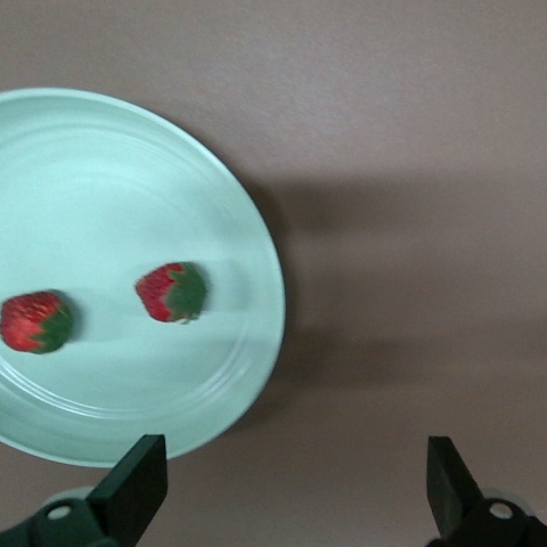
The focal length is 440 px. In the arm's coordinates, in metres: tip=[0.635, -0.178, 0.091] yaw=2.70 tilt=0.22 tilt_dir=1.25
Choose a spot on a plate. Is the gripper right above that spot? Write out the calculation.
Plate: at (86, 193)
Where the gripper would land: (303, 335)
Error right in the picture ≈ -0.109 m
Error up in the picture ≈ 0.085 m
Picture right, in the arm's axes = (cos(yaw), sin(yaw)) = (cos(2.70), sin(2.70)) = (-0.904, 0.427)
Picture up, in the arm's axes = (-sin(yaw), cos(yaw)) = (-0.427, -0.904)
Move = error right × picture right + error up × picture up = -0.109 × (-0.904, 0.427) + 0.085 × (-0.427, -0.904) = (0.062, -0.123) m
New position = tip + move = (0.635, -0.178) + (0.062, -0.123) = (0.697, -0.301) m
Distance to move = √(0.062² + (-0.123)²) = 0.138 m
Lined up (within 0.02 m)? 0.138 ≥ 0.02, so no
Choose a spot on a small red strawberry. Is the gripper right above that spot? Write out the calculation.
Small red strawberry: at (171, 291)
Where the gripper would land: (303, 335)
Error right in the picture ≈ -0.064 m
Error up in the picture ≈ 0.039 m
Picture right, in the arm's axes = (cos(yaw), sin(yaw)) = (cos(2.70), sin(2.70)) = (-0.904, 0.427)
Picture up, in the arm's axes = (-sin(yaw), cos(yaw)) = (-0.427, -0.904)
Move = error right × picture right + error up × picture up = -0.064 × (-0.904, 0.427) + 0.039 × (-0.427, -0.904) = (0.041, -0.063) m
New position = tip + move = (0.635, -0.178) + (0.041, -0.063) = (0.676, -0.241) m
Distance to move = √(0.041² + (-0.063)²) = 0.075 m
Lined up (within 0.02 m)? 0.075 ≥ 0.02, so no
